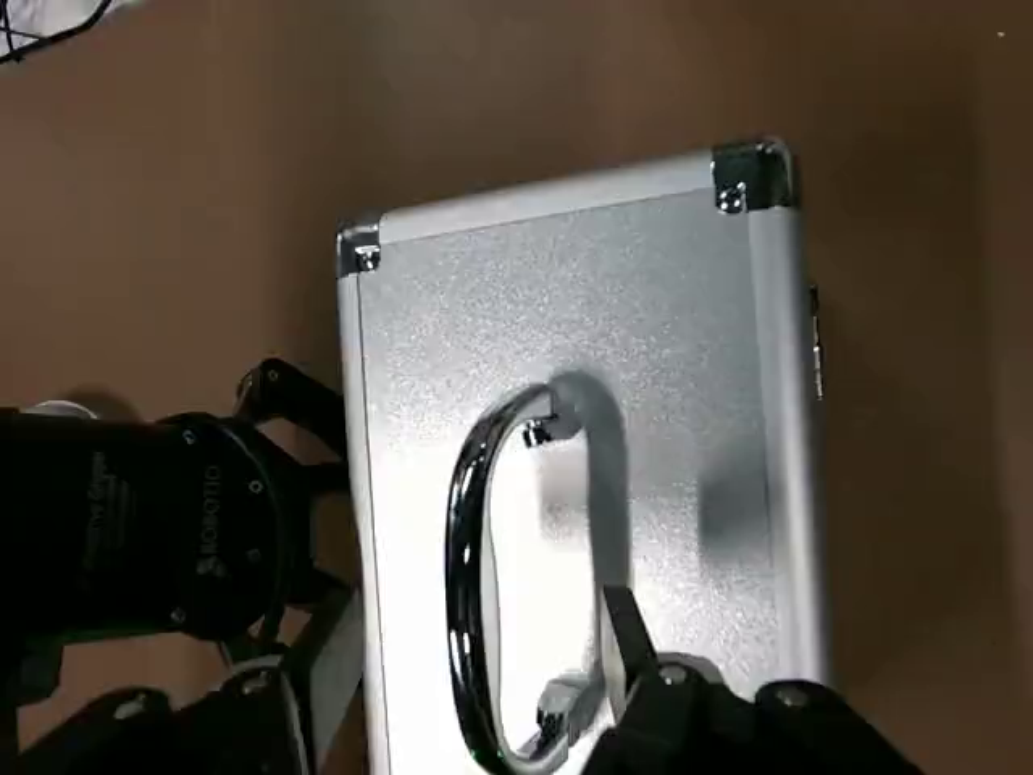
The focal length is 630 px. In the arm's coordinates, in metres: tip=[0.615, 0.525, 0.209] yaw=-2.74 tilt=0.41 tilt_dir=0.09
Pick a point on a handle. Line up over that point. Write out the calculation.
Handle: pixel (533, 410)
Going straight down, the gripper lands at: (484, 609)
Error right in the picture ≈ 0.002 m
Error up in the picture ≈ 0.049 m
Picture right, in the arm's axes = (cos(yaw), sin(yaw)) = (cos(-2.74), sin(-2.74)) = (-0.920, -0.391)
Picture up, in the arm's axes = (-sin(yaw), cos(yaw)) = (0.391, -0.920)
Move = error right × picture right + error up × picture up = 0.002 × (-0.920, -0.391) + 0.049 × (0.391, -0.920) = (0.017, -0.046) m
Goal = tip + move = (0.615, 0.525) + (0.017, -0.046) = (0.632, 0.479) m
Length of the move = √(0.017² + (-0.046)²) = 0.049 m
Lined up to begin with (within 0.02 m)? 0.049 ≥ 0.02, so no
